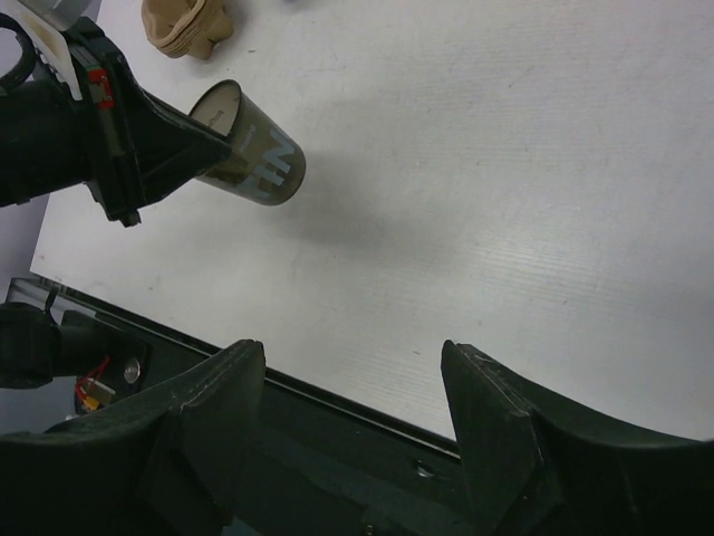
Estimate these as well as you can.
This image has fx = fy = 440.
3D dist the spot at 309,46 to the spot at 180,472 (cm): 48.9
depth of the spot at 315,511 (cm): 39.1
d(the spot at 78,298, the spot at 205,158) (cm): 45.9
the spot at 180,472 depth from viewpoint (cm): 6.9
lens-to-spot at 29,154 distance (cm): 21.7
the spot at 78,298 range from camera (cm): 63.5
